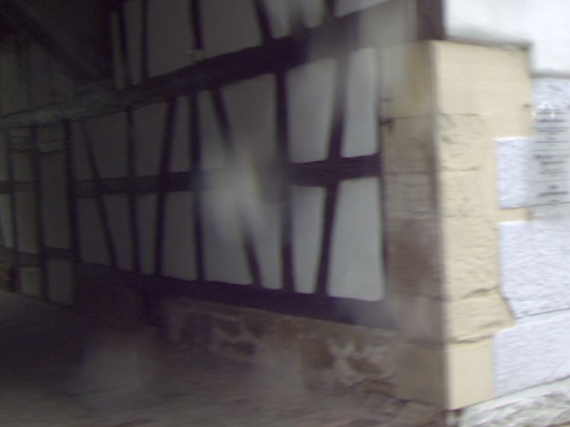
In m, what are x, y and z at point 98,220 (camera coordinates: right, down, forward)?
(-2.01, 0.08, 10.49)

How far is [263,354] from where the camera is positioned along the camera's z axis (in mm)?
7260

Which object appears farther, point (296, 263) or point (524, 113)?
point (296, 263)

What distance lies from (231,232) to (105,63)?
316 centimetres

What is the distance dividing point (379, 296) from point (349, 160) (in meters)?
0.93

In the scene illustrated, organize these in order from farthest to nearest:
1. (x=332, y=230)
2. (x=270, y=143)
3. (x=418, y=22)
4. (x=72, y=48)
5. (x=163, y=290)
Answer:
(x=72, y=48) > (x=163, y=290) > (x=270, y=143) > (x=332, y=230) > (x=418, y=22)

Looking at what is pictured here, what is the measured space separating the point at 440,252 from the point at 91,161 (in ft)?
20.8

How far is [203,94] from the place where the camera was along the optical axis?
7.98 m

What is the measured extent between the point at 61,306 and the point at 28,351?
2809 mm

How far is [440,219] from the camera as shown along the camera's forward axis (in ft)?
16.6

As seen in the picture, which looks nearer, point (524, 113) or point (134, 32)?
point (524, 113)

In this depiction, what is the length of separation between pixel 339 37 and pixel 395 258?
1.60m

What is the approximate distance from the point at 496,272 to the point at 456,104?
40.2 inches

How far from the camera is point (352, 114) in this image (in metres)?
5.98

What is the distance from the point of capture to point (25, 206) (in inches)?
506

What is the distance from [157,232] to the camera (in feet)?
29.7

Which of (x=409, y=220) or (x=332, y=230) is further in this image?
(x=332, y=230)

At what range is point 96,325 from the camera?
1000 centimetres

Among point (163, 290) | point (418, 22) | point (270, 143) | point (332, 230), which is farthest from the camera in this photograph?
point (163, 290)

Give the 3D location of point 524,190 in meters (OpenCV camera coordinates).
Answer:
(1.48, -0.14, 5.30)

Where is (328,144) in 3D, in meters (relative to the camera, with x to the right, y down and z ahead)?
(0.32, -0.47, 6.25)

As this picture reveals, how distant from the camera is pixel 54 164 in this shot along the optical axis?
1164 cm

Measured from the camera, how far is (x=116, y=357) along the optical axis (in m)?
8.27
